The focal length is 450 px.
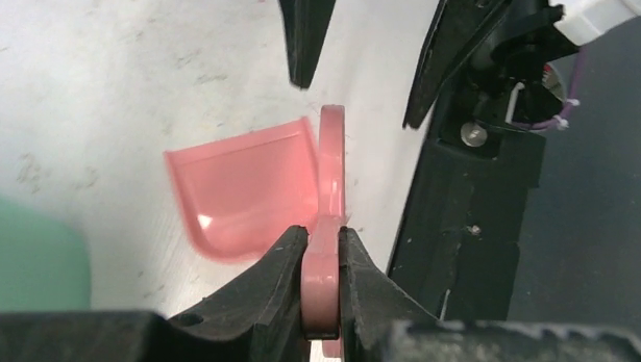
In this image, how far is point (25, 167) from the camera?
1.392 feet

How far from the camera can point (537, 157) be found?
50.6 cm

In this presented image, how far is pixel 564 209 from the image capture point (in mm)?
500

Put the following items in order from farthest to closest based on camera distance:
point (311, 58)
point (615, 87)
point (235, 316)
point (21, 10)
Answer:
point (615, 87), point (21, 10), point (311, 58), point (235, 316)

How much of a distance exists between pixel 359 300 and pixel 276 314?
0.052 ft

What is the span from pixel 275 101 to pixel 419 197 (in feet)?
0.60

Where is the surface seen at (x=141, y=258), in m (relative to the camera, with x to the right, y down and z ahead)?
(-0.166, 0.072, 0.423)

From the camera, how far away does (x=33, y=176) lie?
424 mm

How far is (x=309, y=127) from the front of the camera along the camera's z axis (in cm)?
47.1

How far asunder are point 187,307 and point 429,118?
31.8 cm

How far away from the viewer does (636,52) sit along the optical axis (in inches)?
22.18

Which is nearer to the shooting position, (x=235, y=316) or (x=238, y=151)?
(x=235, y=316)

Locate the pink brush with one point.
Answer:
[330, 147]

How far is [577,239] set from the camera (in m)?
0.49

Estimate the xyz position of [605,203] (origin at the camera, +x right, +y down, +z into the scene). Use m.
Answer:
(0.333, 0.026, 0.510)

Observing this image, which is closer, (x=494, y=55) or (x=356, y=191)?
(x=494, y=55)

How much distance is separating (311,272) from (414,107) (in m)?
0.14

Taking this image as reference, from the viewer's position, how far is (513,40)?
392 millimetres
